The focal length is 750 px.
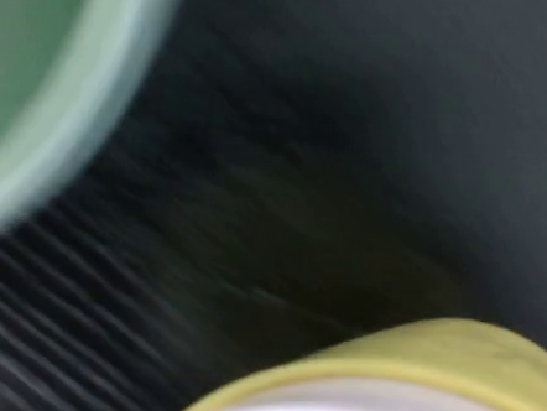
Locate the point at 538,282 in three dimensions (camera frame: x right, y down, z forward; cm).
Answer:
(6.8, 2.0, 19.4)

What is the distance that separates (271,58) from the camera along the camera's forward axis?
0.584 feet

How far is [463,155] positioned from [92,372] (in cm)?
10.7

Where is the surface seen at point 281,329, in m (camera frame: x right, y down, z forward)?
(0.002, 0.032, 0.189)

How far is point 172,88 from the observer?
0.177 metres

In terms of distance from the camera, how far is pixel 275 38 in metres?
0.178

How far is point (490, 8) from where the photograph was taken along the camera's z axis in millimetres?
183

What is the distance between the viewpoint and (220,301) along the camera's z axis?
0.186m

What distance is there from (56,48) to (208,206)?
1.97 inches

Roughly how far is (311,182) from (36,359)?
80 millimetres

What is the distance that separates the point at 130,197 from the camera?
180mm

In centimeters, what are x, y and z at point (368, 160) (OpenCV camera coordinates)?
(2.3, -1.1, 18.4)

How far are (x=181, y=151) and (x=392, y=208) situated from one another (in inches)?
2.14

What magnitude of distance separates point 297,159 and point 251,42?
3.0 centimetres

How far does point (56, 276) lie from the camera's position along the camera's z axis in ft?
0.594

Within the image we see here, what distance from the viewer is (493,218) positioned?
190 millimetres

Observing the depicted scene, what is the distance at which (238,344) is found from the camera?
188 millimetres

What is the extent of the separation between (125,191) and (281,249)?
0.133ft
